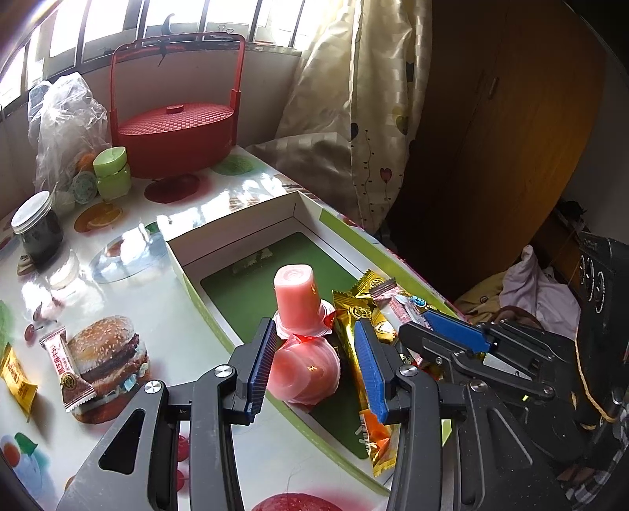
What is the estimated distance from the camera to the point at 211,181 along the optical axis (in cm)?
30.3

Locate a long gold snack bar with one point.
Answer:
[357, 370]

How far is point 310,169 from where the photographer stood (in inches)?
21.88

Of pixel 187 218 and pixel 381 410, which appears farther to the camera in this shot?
pixel 187 218

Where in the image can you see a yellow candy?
[18,383]

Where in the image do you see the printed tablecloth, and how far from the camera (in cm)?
(165, 299), 17.3 cm

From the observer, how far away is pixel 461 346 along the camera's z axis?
0.118m

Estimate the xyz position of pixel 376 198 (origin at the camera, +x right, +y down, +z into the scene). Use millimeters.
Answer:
(166, -168, 592)

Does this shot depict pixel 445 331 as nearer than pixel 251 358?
No

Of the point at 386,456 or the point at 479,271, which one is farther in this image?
the point at 479,271

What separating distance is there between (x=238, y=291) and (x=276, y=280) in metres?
0.055

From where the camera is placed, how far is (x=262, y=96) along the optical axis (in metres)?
0.523

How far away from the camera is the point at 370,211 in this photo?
58.4 centimetres

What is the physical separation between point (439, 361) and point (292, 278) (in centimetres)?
10.5

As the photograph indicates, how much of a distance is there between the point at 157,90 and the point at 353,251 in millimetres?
500

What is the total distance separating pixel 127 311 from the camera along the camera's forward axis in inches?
6.11

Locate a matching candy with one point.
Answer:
(65, 366)

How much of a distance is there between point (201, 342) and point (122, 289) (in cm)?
9.5

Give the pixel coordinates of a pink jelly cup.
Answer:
[305, 368]

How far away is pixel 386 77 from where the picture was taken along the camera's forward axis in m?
0.442

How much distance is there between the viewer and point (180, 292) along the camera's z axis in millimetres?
181

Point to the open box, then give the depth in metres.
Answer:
[252,223], 0.230 metres

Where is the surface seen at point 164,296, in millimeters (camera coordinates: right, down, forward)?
(-124, 28, 174)
